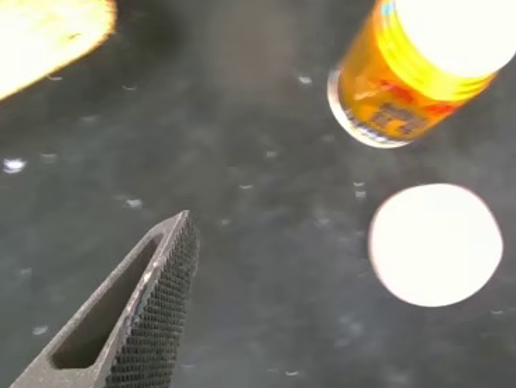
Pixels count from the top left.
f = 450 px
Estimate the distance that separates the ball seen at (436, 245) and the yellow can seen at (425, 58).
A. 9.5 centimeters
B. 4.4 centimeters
A
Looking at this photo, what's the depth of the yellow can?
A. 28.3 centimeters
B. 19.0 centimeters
B
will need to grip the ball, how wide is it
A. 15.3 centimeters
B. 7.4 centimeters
B
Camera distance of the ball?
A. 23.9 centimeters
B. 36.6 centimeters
A
